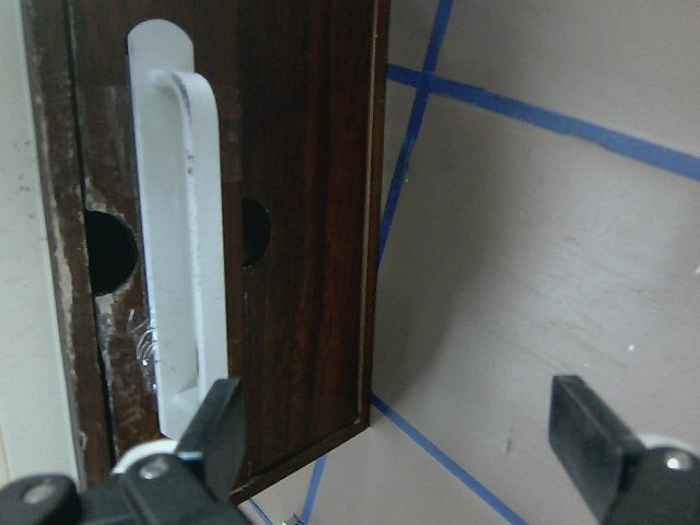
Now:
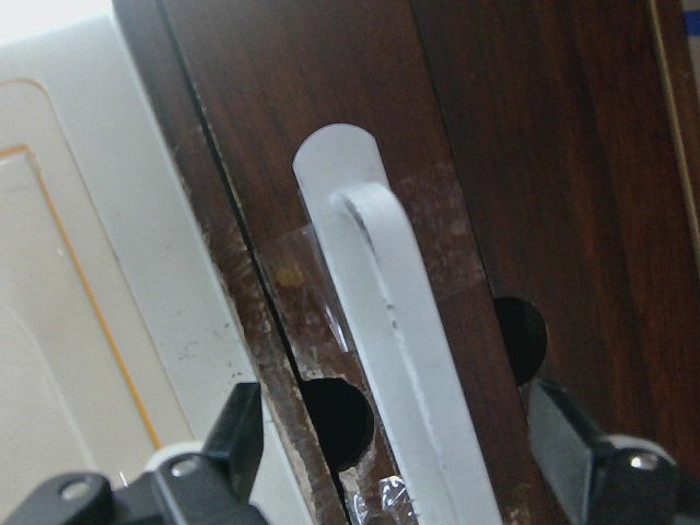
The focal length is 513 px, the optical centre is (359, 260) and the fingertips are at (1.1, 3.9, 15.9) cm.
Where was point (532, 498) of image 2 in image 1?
[236, 350]
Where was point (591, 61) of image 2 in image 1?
[335, 66]
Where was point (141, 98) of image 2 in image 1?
out of view
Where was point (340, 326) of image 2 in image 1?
[131, 175]
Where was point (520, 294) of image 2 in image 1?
[260, 200]
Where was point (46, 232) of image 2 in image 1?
out of view
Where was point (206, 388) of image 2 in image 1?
out of view
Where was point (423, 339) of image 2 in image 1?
[208, 187]
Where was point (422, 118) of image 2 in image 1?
[226, 49]
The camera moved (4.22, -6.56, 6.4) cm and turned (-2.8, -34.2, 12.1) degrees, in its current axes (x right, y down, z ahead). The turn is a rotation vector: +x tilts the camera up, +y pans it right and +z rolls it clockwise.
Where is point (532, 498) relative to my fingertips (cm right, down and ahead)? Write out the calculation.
In image 1: (236, 350)
Lens distortion: small
Without the rotation = (236, 350) rotated by (2.8, 34.2, -12.1) degrees = (571, 318)
Shift in y = 318 - 498 = -180 px
Pixels from centre = 318 - 260 = 58 px
Depth = (focal length · move down - pixels from centre · move ahead) / shift = (513 · (-6.56) - 58 · 6.4) / (-180) = (-3365.28 - 371.2) / (-180) = -3736.48 / (-180) = 20.8 cm
Right of the camera = (x - centre x) · depth / focal length = (532 - 359) · 20.8 / 513 = 7.0 cm
Down from the camera = (y - centre y) · depth / focal length = (498 - 260) · 20.8 / 513 = 9.6 cm
From the fingertips = (right, down, depth) - fingertips = (7.0, 9.6, 20.8) - (1.1, 3.9, 15.9) = (5.9, 5.7, 4.9) cm
If I closed now, would that point be between the fingertips? no
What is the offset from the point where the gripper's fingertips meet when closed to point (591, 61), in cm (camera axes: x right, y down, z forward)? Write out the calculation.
In image 1: (335, 66)
Lens distortion: small
Without the rotation = (335, 66) rotated by (2.8, 34.2, -12.1) degrees = (619, -19)
Shift in y = -19 - 61 = -80 px
Pixels from centre = -19 - 260 = -279 px
Depth = (focal length · move down - pixels from centre · move ahead) / shift = (513 · (-6.56) - (-279) · 6.4) / (-80) = (-3365.28 - (-1785.6)) / (-80) = -1579.68 / (-80) = 19.7 cm
Right of the camera = (x - centre x) · depth / focal length = (591 - 359) · 19.7 / 513 = 8.9 cm
Down from the camera = (y - centre y) · depth / focal length = (61 - 260) · 19.7 / 513 = -7.6 cm
From the fingertips = (right, down, depth) - fingertips = (8.9, -7.6, 19.7) - (1.1, 3.9, 15.9) = (7.8, -11.5, 3.8) cm
If I closed now, would that point be between the fingertips? no
